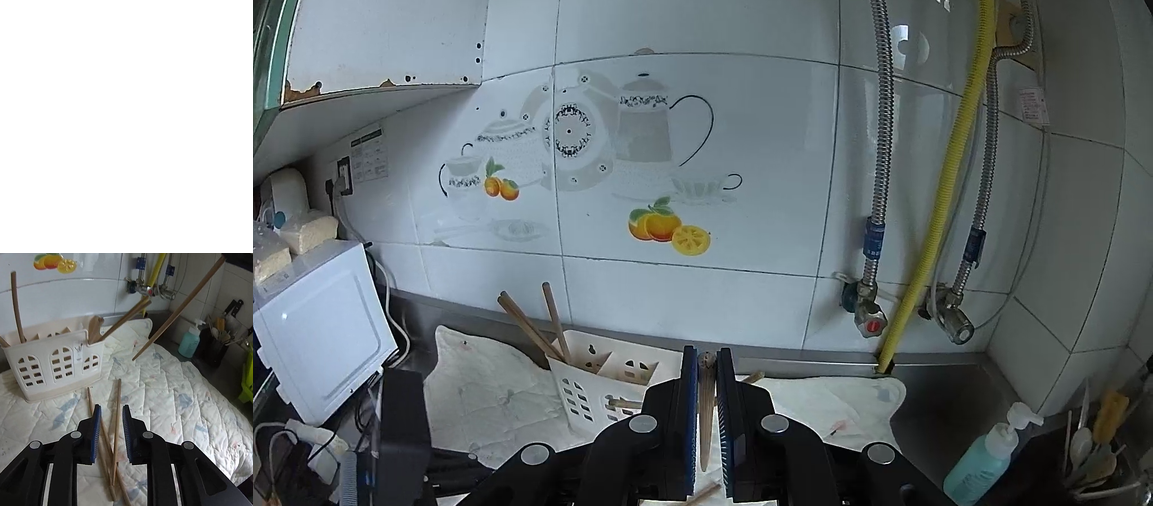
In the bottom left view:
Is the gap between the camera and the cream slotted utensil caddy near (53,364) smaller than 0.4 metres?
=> yes
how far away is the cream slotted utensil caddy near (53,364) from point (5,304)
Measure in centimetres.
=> 17.7
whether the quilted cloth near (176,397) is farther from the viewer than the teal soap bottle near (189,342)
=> no
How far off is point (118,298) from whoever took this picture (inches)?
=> 14.0
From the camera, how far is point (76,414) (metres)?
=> 0.245
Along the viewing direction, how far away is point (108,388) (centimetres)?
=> 31.2
